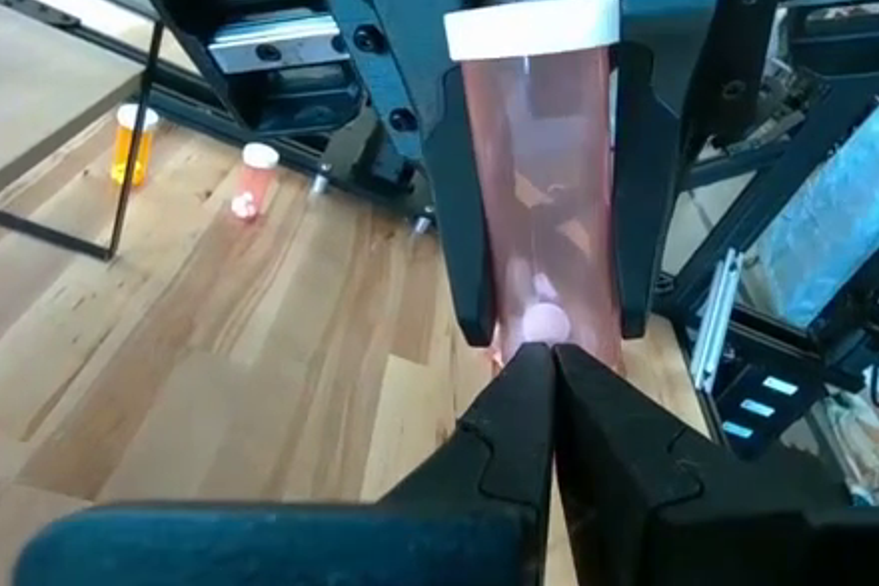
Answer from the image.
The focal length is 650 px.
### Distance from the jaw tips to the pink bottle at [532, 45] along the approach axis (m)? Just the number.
0.032

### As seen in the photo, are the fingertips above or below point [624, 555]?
above

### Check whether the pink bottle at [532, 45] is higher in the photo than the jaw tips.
yes

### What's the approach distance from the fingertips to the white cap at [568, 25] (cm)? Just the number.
3.5

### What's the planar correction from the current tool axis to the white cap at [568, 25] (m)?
right: 0.002 and up: 0.056

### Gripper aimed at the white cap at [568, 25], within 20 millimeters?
no

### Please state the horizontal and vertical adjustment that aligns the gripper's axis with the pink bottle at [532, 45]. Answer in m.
left: 0.005 and up: 0.052

